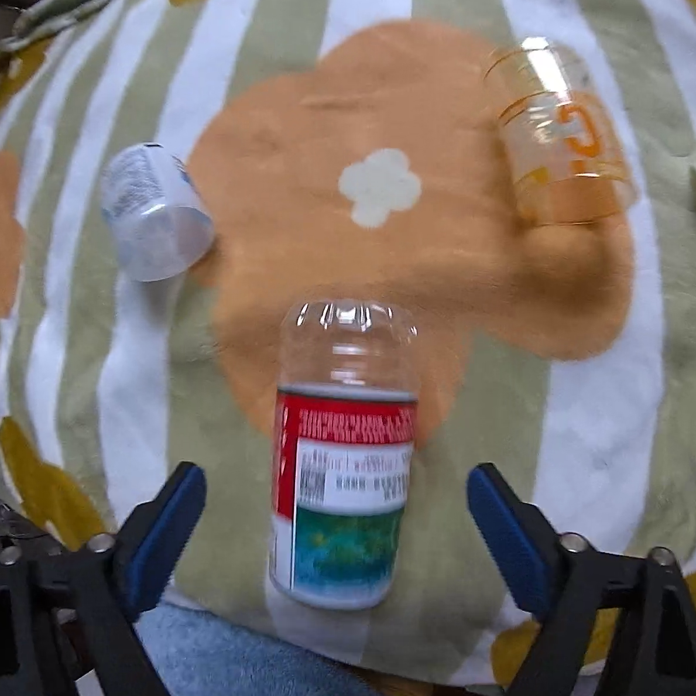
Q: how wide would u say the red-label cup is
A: 5.4 cm
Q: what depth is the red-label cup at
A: 12.5 cm
